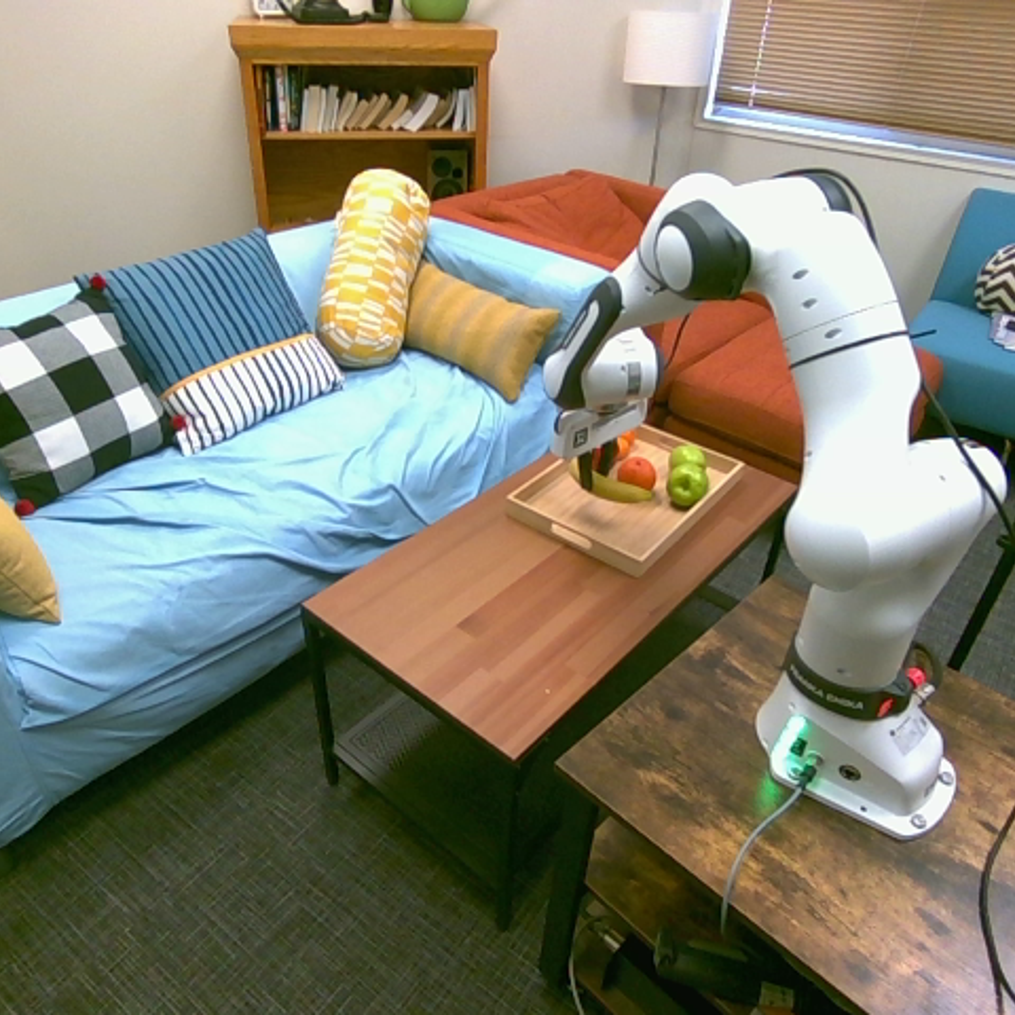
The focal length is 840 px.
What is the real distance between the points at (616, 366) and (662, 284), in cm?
20.6
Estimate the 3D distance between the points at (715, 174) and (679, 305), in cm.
16.3
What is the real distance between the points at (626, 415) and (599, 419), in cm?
6.7
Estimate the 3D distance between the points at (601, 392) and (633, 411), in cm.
23.5
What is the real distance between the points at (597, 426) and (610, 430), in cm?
3.5
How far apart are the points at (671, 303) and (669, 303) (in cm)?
0.3
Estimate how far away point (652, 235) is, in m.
1.02
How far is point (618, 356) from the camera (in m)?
1.23
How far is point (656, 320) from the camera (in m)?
1.09
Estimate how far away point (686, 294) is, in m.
1.03
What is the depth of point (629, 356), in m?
1.24
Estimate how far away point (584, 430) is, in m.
1.39
